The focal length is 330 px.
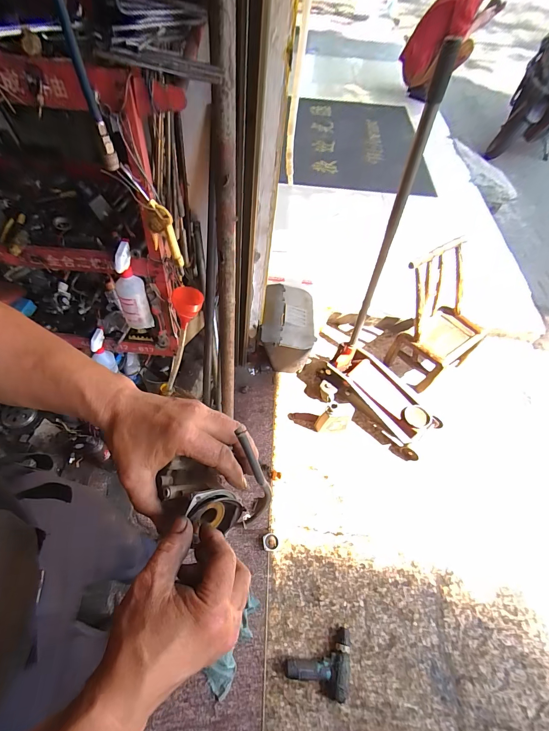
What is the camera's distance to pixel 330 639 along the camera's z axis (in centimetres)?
93.3

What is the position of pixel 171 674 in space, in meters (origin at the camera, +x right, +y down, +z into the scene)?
(-0.066, 0.200, 0.173)

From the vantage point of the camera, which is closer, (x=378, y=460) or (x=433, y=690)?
(x=433, y=690)

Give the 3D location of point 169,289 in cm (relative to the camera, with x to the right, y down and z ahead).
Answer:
(-28.3, -18.2, 86.9)

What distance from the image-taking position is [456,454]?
1.368m

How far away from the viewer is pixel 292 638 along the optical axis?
0.917 metres

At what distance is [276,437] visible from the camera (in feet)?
4.416

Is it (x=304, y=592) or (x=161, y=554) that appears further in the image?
(x=304, y=592)

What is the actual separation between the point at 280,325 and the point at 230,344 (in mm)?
419

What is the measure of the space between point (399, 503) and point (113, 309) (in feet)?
4.096

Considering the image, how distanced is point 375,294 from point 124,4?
52.05 inches

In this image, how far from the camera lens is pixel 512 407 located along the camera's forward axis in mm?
1531

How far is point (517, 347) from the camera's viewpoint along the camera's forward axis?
1.722 metres

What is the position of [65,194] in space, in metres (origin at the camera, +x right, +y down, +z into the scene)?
(-0.565, -0.437, 0.897)

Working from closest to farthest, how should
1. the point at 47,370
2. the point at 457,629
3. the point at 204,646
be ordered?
1. the point at 204,646
2. the point at 47,370
3. the point at 457,629

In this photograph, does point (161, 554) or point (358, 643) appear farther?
point (358, 643)

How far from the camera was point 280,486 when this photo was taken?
1215 mm

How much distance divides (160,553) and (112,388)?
0.151 meters

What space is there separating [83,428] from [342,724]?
1.301 metres

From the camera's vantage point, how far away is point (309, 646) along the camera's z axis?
2.988ft

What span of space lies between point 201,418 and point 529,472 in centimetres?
157.9

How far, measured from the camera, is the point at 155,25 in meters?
0.629

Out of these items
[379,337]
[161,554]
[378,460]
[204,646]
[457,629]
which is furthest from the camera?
[379,337]
